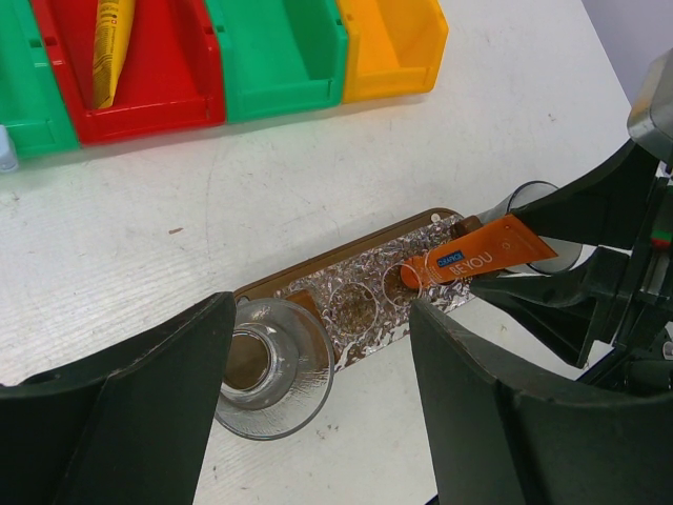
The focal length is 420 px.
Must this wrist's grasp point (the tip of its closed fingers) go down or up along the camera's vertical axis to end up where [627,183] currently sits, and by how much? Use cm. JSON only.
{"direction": "up", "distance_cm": 5.7}

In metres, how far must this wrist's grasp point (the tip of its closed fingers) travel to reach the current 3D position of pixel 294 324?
0.132

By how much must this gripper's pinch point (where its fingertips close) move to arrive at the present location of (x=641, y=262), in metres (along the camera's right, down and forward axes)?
(0.141, -0.015, 0.032)

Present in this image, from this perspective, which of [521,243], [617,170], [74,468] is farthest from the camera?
[521,243]

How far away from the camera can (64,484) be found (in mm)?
63

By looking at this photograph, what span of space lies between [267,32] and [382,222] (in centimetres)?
23.6

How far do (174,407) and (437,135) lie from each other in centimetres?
47.1

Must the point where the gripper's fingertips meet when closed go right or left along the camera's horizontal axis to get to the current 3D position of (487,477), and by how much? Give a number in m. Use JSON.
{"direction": "right", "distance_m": 0.032}

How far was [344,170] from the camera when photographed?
1.459 feet

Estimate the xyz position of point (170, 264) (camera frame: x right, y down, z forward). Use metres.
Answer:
(-0.145, 0.007, 0.366)

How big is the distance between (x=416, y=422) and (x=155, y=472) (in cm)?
38.1

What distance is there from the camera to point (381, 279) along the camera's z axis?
334mm

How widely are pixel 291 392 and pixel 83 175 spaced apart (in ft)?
0.845

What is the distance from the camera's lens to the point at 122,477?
7.5 centimetres

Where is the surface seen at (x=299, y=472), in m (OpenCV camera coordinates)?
(-0.032, 0.197, 0.375)

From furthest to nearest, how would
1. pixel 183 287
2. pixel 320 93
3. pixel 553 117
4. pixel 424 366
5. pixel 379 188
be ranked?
pixel 553 117
pixel 379 188
pixel 320 93
pixel 183 287
pixel 424 366

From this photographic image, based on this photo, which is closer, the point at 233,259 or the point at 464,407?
the point at 464,407

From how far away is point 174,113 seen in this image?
0.349 metres

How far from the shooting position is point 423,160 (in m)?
0.484

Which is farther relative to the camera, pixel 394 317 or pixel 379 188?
pixel 379 188

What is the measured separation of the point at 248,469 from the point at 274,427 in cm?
14.3

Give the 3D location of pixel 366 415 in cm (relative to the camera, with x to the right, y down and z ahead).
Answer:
(3.2, 15.6, 40.7)

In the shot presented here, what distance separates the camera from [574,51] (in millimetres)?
624

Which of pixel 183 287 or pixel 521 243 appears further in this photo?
pixel 183 287

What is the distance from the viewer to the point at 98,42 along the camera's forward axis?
34.6 cm

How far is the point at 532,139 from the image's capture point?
55.7 cm

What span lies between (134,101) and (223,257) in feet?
0.530
